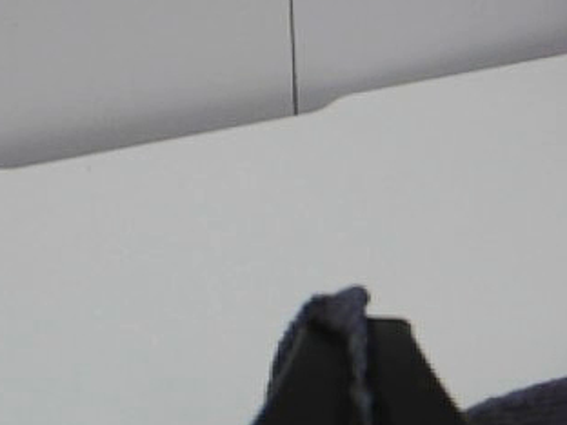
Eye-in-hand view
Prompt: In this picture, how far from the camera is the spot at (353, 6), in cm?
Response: about 100.3 centimeters

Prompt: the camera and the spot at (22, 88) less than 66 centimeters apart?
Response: no

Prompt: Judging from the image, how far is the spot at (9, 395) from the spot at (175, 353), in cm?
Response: about 11.4 centimeters

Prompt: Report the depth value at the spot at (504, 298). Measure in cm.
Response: about 71.0 centimeters

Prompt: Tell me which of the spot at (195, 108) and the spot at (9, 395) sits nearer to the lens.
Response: the spot at (9, 395)

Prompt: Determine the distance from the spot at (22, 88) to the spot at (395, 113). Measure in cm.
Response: about 39.0 centimeters

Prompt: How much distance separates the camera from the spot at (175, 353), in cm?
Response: about 67.4 centimeters

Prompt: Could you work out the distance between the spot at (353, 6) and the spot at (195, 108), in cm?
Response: about 21.3 centimeters

